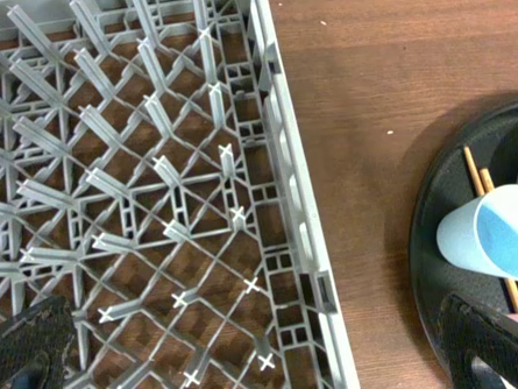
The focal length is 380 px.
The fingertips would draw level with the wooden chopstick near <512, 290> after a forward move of 0.211 metres.
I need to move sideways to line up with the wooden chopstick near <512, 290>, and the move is 0.248 metres right.
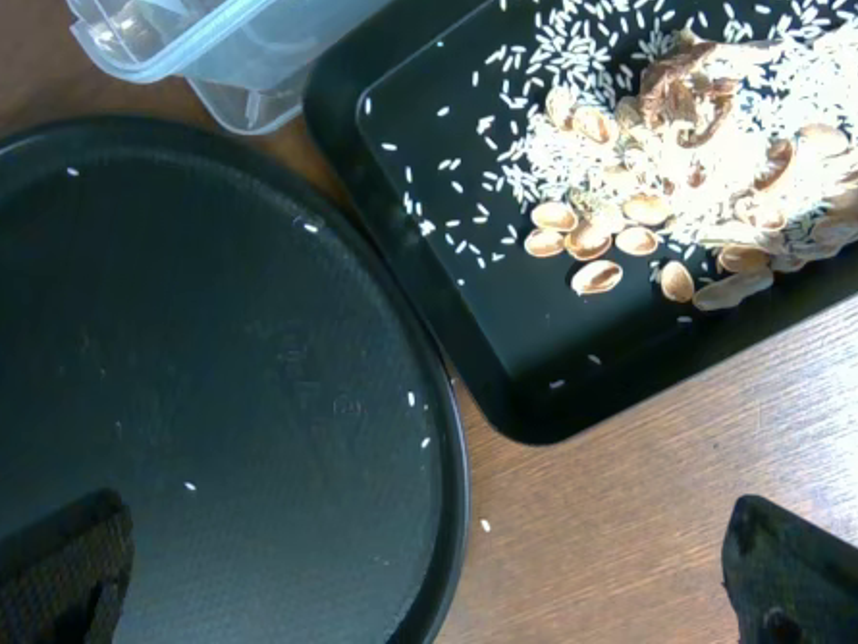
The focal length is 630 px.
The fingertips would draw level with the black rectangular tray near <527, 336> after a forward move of 0.188 metres.
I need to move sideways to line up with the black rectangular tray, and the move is 0.047 metres right.
